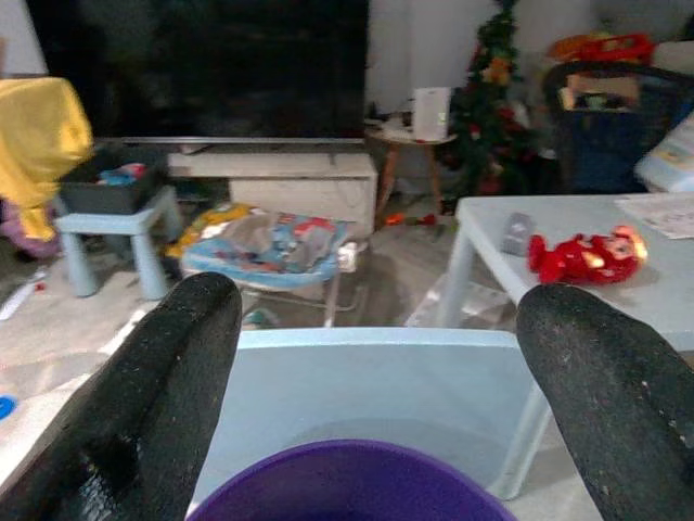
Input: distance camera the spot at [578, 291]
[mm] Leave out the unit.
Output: 94
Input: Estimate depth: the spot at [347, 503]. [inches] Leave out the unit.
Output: 15.6
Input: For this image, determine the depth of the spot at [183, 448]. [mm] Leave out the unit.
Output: 69
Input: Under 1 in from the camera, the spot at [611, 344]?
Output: no
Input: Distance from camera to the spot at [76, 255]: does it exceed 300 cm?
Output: no
